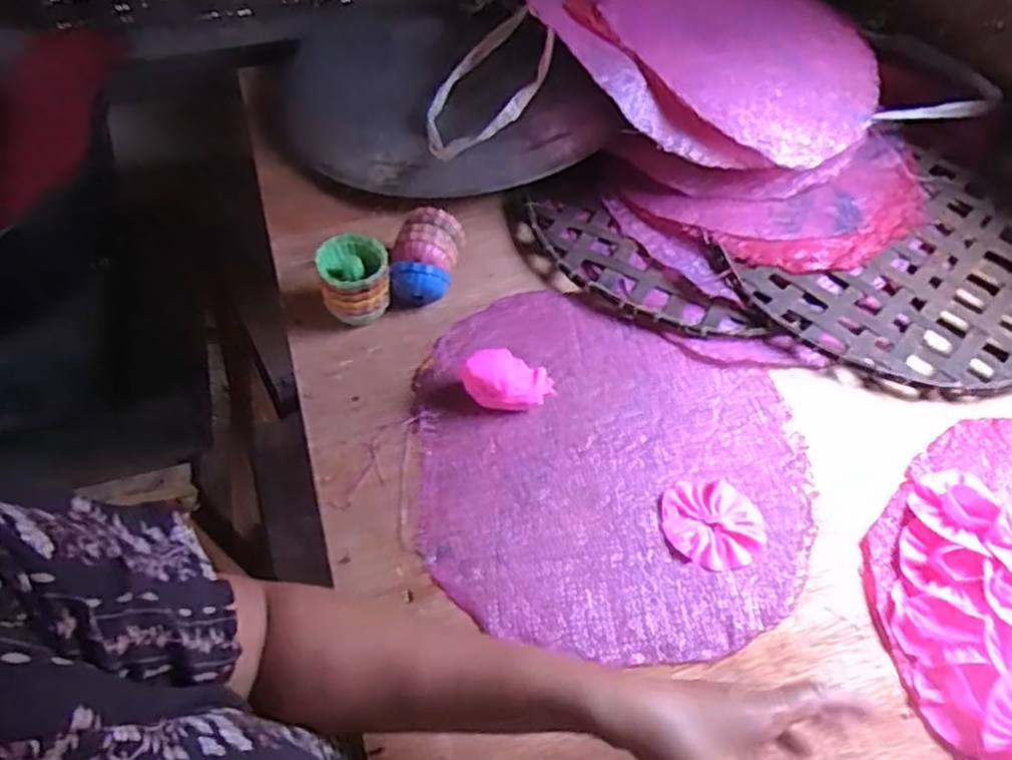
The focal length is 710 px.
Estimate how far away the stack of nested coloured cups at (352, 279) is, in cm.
66.8
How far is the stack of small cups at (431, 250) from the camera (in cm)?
69.4
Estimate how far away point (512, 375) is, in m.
0.593
